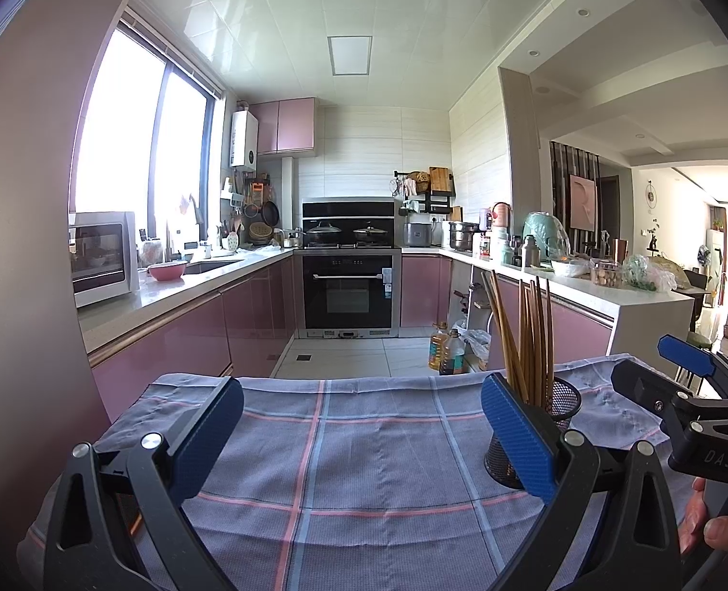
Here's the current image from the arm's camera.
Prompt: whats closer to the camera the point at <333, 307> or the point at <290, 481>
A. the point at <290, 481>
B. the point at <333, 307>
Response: A

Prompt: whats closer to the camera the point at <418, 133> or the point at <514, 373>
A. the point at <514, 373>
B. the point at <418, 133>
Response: A

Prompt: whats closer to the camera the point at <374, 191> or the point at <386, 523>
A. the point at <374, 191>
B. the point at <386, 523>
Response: B

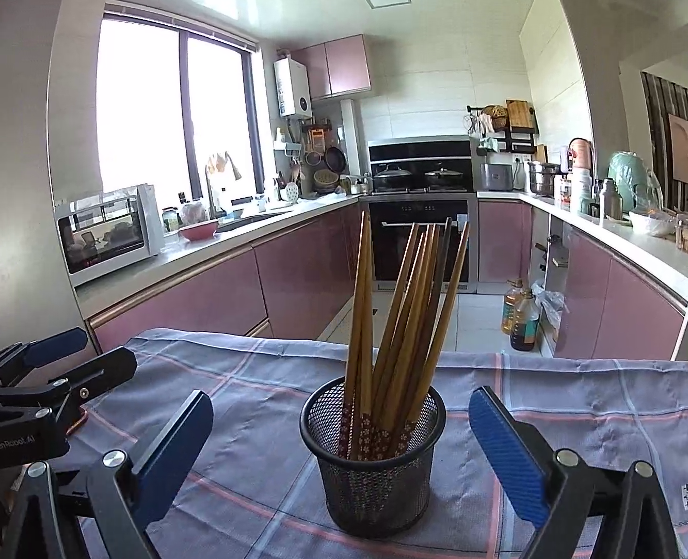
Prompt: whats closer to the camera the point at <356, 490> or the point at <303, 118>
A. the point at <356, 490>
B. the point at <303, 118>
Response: A

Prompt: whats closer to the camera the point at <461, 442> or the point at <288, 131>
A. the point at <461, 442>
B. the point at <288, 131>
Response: A

